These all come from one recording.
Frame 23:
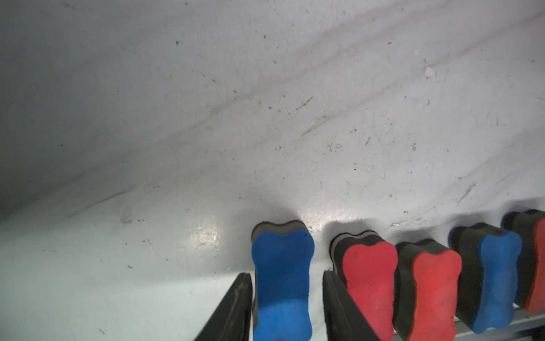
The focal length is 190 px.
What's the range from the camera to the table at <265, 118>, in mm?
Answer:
113 mm.
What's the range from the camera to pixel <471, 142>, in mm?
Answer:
134 mm.
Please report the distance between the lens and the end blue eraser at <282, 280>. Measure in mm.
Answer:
100 mm.
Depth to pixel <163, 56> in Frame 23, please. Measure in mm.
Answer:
102 mm.
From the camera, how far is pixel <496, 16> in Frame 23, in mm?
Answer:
124 mm.
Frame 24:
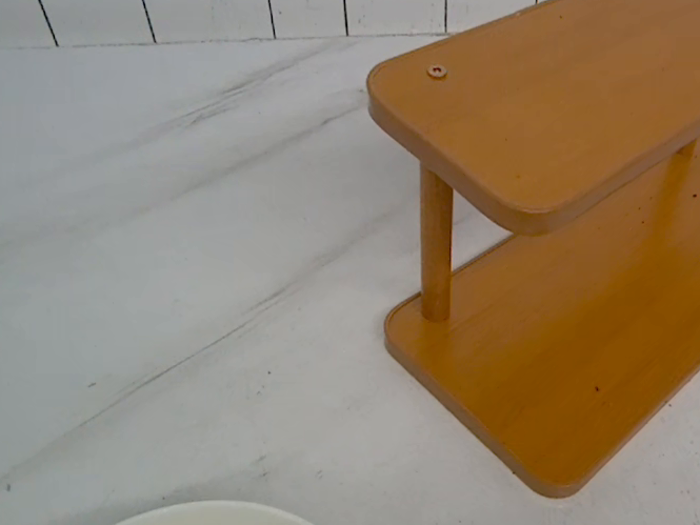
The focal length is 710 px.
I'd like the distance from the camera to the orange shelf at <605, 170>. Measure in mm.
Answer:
257 mm.
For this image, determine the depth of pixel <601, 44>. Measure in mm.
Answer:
312 mm.
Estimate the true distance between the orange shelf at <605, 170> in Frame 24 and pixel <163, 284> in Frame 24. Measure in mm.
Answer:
251 mm.
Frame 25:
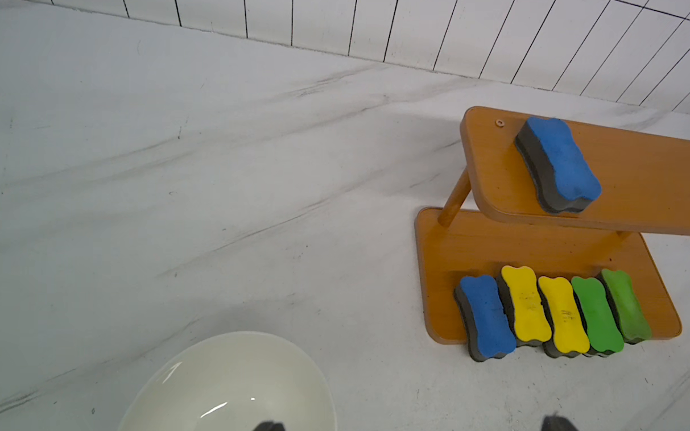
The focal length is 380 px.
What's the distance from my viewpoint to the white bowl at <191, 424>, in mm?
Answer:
287 mm.
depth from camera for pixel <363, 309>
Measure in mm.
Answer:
344 mm.
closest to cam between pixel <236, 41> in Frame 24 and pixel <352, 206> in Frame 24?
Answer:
Pixel <352, 206> in Frame 24.
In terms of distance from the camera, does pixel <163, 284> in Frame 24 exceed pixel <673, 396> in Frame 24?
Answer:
Yes.
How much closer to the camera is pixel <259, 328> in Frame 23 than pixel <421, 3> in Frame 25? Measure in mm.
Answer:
390 mm.
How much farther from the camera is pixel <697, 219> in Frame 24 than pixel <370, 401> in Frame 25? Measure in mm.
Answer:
131 mm.
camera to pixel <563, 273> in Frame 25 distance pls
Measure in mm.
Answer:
380 mm.
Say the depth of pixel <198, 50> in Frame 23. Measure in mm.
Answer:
104 mm.
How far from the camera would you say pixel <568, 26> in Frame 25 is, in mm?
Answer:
510 mm.
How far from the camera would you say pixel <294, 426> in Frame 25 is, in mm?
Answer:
264 mm.
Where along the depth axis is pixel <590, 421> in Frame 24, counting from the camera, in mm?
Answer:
338 mm.
